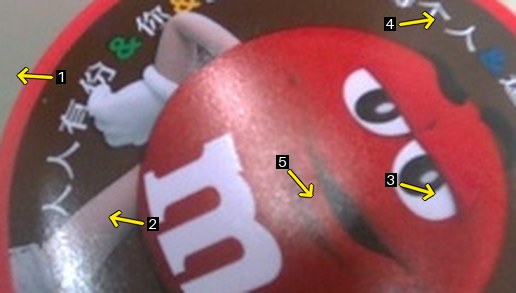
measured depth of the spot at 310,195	5 cm
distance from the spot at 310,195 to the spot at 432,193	1 cm
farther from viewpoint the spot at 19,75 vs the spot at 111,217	the spot at 19,75
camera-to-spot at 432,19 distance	5 cm
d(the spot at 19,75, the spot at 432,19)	6 cm
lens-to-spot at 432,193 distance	5 cm
